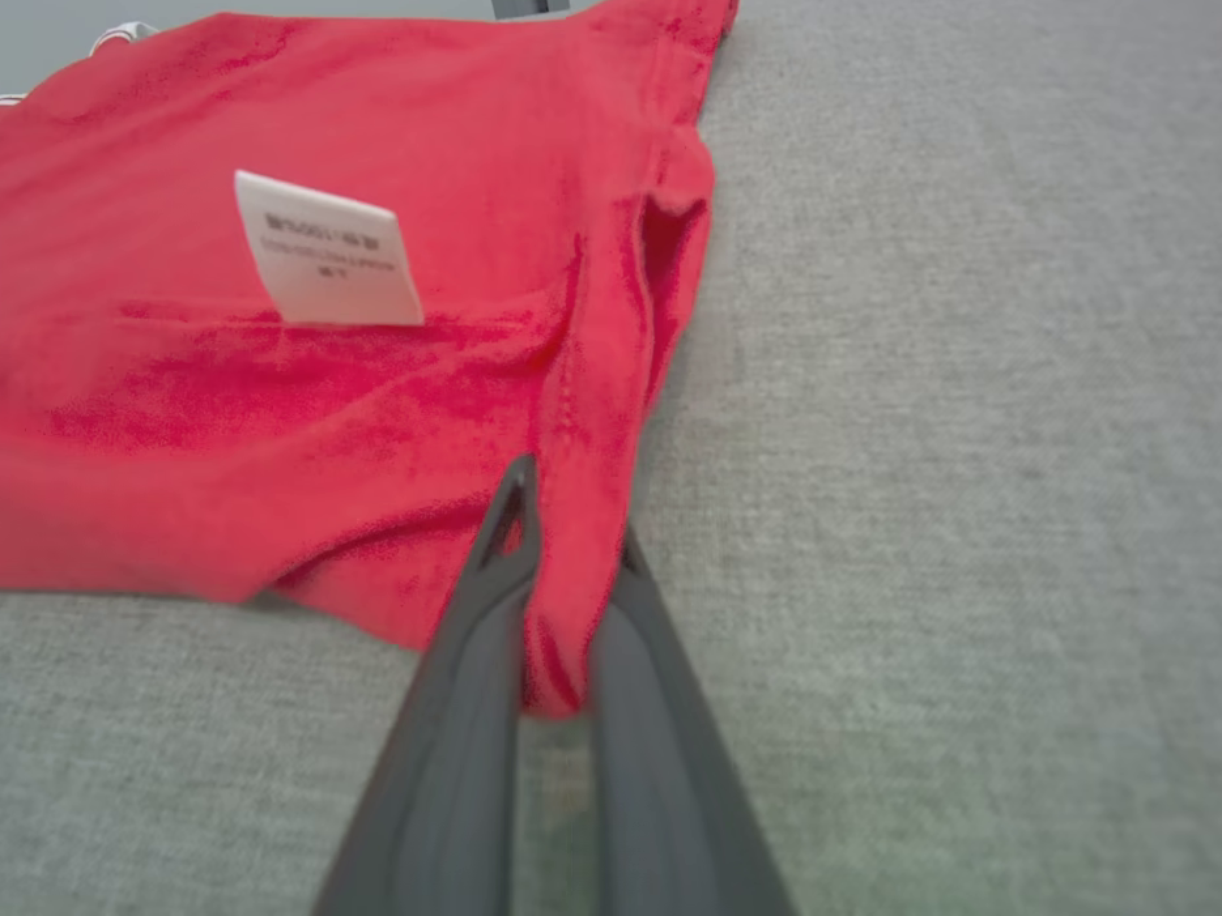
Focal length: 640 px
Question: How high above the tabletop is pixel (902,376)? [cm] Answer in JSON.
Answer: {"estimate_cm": 0.0}

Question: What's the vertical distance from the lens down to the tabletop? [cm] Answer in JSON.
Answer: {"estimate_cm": 9.7}

